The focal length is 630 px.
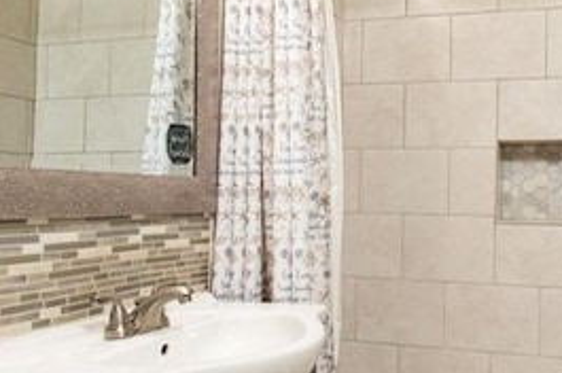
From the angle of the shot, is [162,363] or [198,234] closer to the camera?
[162,363]

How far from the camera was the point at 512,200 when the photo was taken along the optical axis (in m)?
2.22

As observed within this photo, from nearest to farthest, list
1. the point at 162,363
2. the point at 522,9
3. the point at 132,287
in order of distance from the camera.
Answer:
the point at 162,363 < the point at 132,287 < the point at 522,9

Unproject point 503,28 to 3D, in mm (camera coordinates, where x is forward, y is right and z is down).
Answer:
(2189, 818, -580)

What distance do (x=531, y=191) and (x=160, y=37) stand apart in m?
1.39

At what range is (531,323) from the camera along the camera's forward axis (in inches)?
83.5

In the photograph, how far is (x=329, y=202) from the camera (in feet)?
5.49

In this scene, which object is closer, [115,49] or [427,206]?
[115,49]

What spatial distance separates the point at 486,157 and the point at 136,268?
51.7 inches

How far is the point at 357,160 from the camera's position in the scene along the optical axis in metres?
2.45

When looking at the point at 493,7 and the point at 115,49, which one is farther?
the point at 493,7

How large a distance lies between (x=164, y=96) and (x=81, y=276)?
0.48 meters

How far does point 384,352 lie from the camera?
7.80 ft

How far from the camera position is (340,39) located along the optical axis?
98.0 inches

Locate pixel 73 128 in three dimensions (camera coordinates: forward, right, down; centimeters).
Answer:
(138, -40, -12)

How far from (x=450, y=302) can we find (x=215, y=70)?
122cm

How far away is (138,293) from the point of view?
4.90ft

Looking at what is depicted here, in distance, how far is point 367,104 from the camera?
2432 millimetres

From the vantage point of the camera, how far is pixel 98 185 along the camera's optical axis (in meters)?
1.38

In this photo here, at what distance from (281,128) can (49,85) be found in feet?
1.72

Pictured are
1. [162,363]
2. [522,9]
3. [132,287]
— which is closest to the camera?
[162,363]

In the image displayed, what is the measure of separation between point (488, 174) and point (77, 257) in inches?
56.8

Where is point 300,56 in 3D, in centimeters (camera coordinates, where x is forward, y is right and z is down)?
(162, 6, -33)
